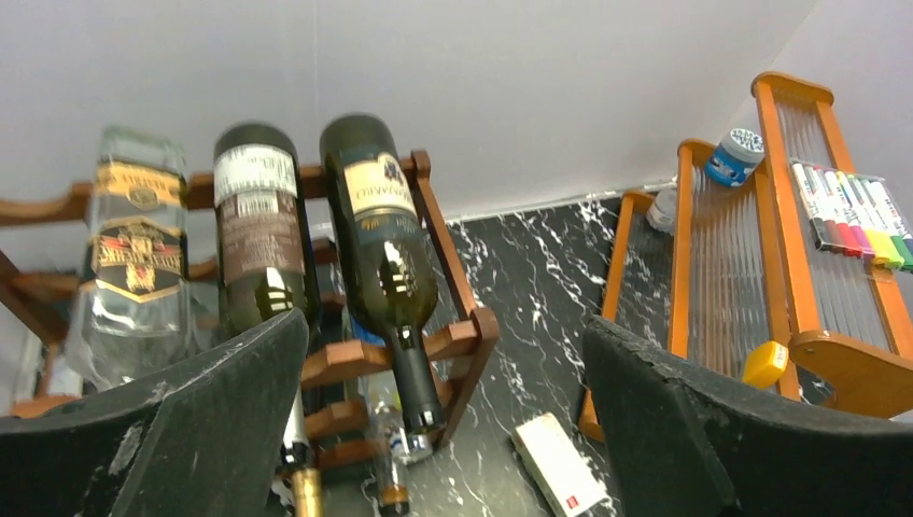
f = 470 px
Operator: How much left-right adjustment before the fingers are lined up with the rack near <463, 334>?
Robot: Right 1.4 cm
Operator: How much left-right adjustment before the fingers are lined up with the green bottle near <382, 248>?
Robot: Left 4.9 cm
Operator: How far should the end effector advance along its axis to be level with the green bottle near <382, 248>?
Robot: Approximately 16.1 cm
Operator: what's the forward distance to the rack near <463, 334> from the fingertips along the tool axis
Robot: Approximately 10.9 cm
